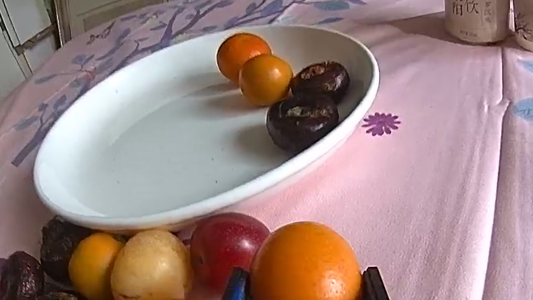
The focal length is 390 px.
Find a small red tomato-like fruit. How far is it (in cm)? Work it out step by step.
Position in the image: (225, 241)
Edge pixels: (202, 283), (241, 213)
Apparent span = sqrt((241 - 202)^2 + (283 - 213)^2) = 80 px
Physical span: about 3.6 cm
Depth = focal length * physical span / apparent span = 390 * 3.6 / 80 = 17.6 cm
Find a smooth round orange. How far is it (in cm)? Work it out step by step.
Position in the image: (305, 273)
Edge pixels: (249, 283), (360, 283)
Apparent span = 360 - 249 = 111 px
Physical span: about 3.3 cm
Depth = focal length * physical span / apparent span = 390 * 3.3 / 111 = 11.6 cm
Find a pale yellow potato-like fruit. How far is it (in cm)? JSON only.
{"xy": [151, 269], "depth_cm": 15.7}
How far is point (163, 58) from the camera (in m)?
0.350
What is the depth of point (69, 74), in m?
0.474
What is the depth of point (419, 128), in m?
0.245
